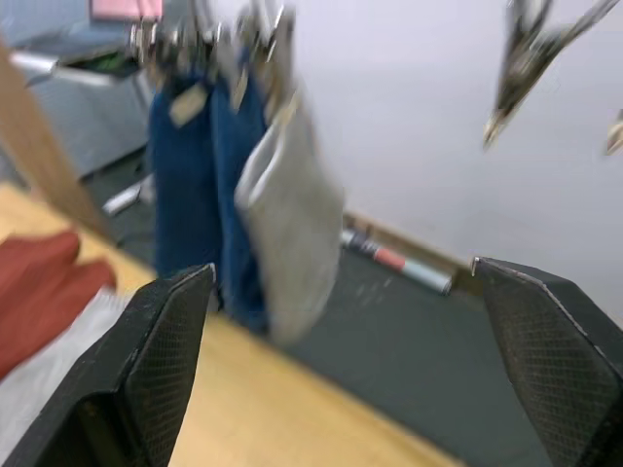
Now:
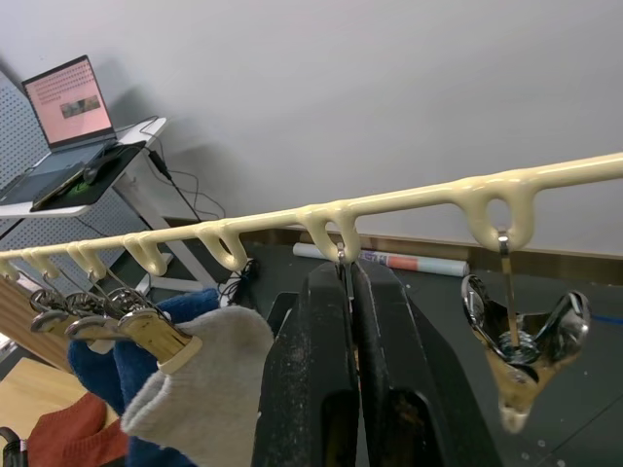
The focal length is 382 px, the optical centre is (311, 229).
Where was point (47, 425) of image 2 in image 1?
[12, 246]
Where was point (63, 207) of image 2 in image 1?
[90, 72]
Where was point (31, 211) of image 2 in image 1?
[56, 66]
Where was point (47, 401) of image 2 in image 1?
[18, 227]
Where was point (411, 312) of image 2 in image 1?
on the gripper
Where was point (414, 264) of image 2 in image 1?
[401, 263]
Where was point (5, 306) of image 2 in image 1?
[12, 110]
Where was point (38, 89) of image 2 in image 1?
out of view
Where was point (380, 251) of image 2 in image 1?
[372, 240]
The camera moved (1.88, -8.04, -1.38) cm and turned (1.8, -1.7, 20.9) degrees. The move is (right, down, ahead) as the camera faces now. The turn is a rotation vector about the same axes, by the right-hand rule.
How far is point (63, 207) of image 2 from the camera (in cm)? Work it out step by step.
Match in image 1: (90, 72)
Lens distortion: small
With the camera's turn undone = (90, 72) rotated by (-1.8, 1.7, -20.9) degrees = (69, 173)
Parallax in y = 173 − 207 = -34 px
Pixels from centre = 173 − 229 = -56 px
Depth = (focal length × move down − pixels from centre × move ahead) / parallax = (382 × (-8.04) − (-56) × (-1.38)) / (-34) = (-3071.28 − 77.28) / (-34) = -3148.56 / (-34) = 92.6 cm
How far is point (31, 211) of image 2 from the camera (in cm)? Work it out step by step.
Match in image 1: (56, 66)
Lens distortion: small
With the camera's turn undone = (56, 66) rotated by (-1.8, 1.7, -20.9) degrees = (36, 179)
Parallax in y = 179 − 211 = -32 px
Pixels from centre = 179 − 229 = -50 px
Depth = (focal length × move down − pixels from centre × move ahead) / parallax = (382 × (-8.04) − (-50) × (-1.38)) / (-32) = (-3071.28 − 69) / (-32) = -3140.28 / (-32) = 98.1 cm
